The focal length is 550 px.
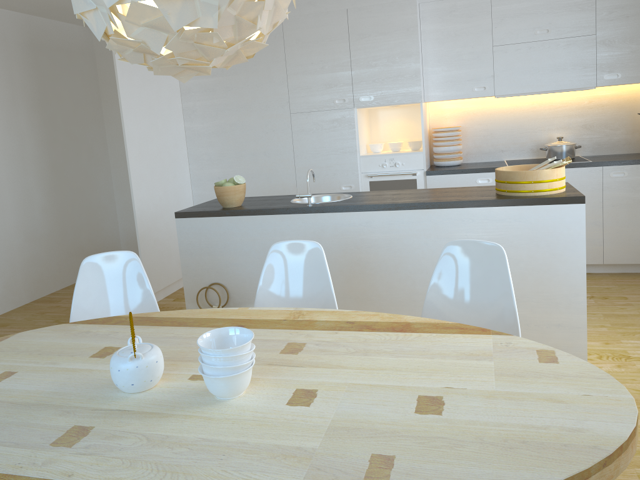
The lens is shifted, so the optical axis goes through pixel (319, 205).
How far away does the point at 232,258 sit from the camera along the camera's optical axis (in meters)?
3.47

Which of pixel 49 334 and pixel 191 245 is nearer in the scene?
pixel 49 334

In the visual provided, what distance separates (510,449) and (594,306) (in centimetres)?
317

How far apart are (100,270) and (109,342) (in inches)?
31.6

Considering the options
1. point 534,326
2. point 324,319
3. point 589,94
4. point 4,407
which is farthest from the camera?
point 589,94

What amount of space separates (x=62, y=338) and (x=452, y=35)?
398 centimetres

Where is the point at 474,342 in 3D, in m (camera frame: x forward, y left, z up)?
(1.70, -0.47, -0.42)

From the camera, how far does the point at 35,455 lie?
1.27 metres

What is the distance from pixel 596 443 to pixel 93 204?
586 cm

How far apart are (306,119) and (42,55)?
2747 millimetres

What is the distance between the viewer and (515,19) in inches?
182

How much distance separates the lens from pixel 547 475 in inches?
41.7

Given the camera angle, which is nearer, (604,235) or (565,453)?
(565,453)

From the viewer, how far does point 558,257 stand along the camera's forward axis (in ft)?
9.66

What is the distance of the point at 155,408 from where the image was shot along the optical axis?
145cm

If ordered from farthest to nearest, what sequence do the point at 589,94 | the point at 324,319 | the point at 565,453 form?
the point at 589,94 → the point at 324,319 → the point at 565,453

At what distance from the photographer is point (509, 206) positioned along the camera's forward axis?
117 inches

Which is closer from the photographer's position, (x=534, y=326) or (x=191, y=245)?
(x=534, y=326)

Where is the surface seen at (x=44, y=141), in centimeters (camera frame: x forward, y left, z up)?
(546, 272, 63)

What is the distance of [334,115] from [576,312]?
9.02 feet

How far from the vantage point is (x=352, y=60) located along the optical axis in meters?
4.86

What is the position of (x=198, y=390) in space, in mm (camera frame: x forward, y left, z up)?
(1528, 336, -514)

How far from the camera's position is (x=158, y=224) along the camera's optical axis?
4.91 m
